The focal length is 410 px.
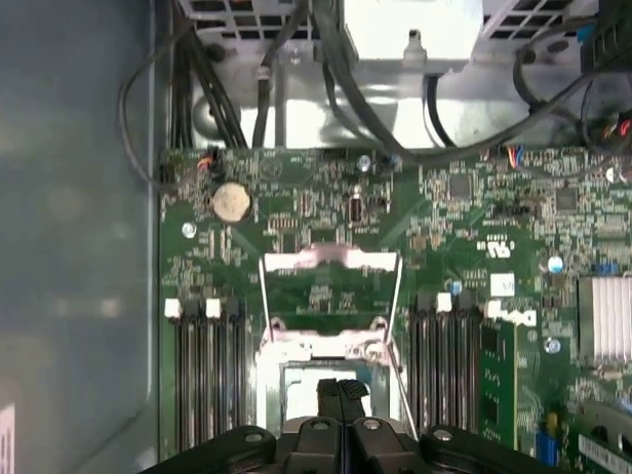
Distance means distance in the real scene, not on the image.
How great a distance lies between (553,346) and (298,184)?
162 mm

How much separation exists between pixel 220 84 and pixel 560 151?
192mm

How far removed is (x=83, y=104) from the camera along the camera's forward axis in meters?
0.152

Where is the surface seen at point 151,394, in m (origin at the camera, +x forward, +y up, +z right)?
(0.210, -0.082, -0.086)

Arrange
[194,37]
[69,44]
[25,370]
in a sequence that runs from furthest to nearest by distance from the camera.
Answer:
[194,37], [69,44], [25,370]

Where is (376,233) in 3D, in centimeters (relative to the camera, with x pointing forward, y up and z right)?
(22.0, 0.2, 3.2)

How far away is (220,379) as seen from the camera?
21.5cm

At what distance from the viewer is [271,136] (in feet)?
0.776

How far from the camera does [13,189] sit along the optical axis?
114 millimetres

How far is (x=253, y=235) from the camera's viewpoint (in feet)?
0.720

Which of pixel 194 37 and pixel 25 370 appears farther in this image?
pixel 194 37

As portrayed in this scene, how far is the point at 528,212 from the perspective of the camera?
21.5cm

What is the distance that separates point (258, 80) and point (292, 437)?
195mm

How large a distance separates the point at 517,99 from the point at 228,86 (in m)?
0.169

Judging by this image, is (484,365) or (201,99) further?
(201,99)

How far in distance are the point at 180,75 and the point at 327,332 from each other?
170 mm

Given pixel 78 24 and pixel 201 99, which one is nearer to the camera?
pixel 78 24

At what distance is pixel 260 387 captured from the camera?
21.4 centimetres

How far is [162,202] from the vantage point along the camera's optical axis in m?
0.220

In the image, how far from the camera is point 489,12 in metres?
0.204

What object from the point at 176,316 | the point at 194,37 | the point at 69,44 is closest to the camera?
the point at 69,44

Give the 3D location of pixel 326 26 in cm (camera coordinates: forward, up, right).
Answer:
(15.1, 7.8, 0.4)

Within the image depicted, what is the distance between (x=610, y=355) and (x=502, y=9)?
0.184m
